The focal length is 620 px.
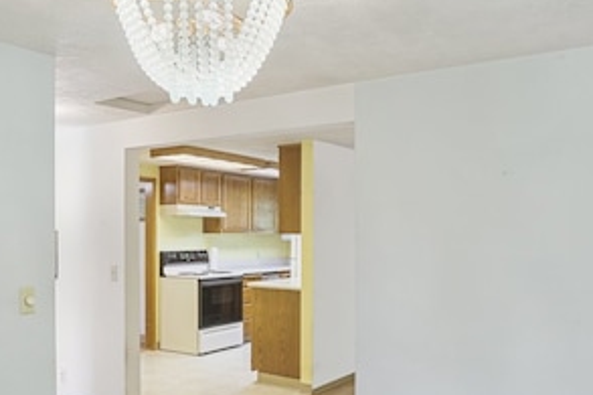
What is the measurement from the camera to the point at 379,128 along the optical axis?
352cm

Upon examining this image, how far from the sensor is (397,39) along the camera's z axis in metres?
2.83

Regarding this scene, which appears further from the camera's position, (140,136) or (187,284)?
(187,284)

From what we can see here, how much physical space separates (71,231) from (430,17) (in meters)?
3.60

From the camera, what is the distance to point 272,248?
9459 millimetres

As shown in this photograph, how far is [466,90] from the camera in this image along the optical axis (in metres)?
3.26

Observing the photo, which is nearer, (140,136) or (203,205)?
(140,136)

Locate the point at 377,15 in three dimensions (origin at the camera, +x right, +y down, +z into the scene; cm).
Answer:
(32, -72, 253)

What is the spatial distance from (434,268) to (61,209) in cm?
323

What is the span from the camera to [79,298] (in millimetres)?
4927

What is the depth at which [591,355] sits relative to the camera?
2831 mm

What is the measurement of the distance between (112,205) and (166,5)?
362 centimetres

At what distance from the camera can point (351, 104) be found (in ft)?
12.0

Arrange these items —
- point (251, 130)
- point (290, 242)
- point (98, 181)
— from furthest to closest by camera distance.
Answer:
point (290, 242) → point (98, 181) → point (251, 130)

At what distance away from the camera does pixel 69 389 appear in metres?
5.02

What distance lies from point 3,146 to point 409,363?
233 centimetres

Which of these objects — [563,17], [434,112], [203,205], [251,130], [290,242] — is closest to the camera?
[563,17]

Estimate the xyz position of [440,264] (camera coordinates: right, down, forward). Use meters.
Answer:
(0.76, 0.36, 3.28)

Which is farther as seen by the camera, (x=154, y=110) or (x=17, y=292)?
(x=154, y=110)

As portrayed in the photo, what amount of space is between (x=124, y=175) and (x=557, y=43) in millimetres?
3174

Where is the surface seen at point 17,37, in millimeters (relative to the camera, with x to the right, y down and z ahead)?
(-1249, -708, 2863)

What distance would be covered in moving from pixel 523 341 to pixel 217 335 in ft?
15.8

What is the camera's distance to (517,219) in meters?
3.07
